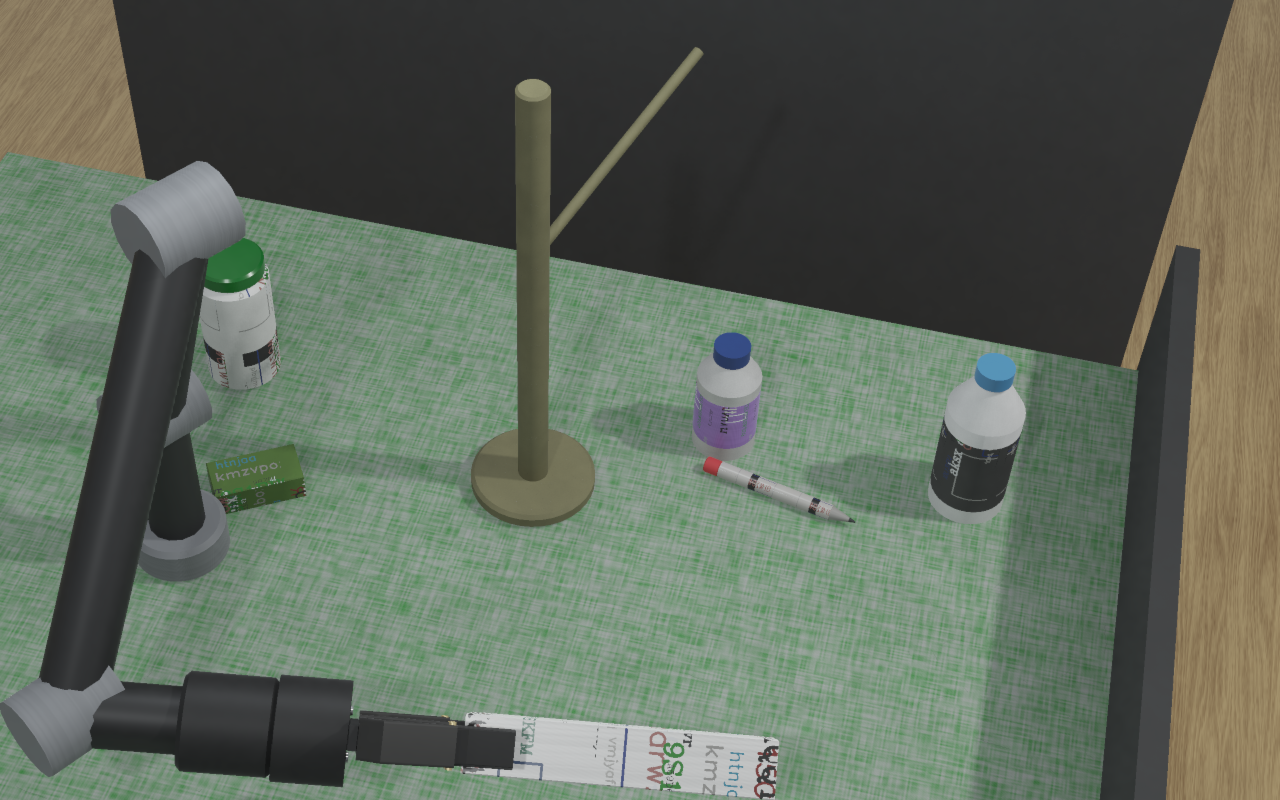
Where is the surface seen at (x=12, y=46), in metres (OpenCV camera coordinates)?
(-1.089, -0.614, 3.394)

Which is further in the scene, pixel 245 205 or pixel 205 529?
pixel 245 205

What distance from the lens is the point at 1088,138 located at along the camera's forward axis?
1884mm

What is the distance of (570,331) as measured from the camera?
1.730 metres

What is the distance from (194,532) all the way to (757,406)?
1.513 feet

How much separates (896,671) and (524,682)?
283 mm

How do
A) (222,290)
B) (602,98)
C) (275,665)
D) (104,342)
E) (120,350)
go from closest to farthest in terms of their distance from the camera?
(120,350) → (275,665) → (222,290) → (104,342) → (602,98)

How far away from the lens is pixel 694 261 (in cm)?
211.8

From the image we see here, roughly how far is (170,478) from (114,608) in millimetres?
250

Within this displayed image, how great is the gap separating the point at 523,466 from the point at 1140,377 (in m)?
0.547

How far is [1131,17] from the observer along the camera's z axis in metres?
1.780

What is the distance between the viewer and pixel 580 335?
1727mm

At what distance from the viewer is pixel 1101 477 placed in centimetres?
163.5

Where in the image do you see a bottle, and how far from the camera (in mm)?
[727, 399], 1578 mm

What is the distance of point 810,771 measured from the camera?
56.08 inches

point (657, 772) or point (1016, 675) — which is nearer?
point (657, 772)

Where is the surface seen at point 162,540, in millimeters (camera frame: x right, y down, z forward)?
(-367, 108, 1504)

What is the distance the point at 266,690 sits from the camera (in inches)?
48.34
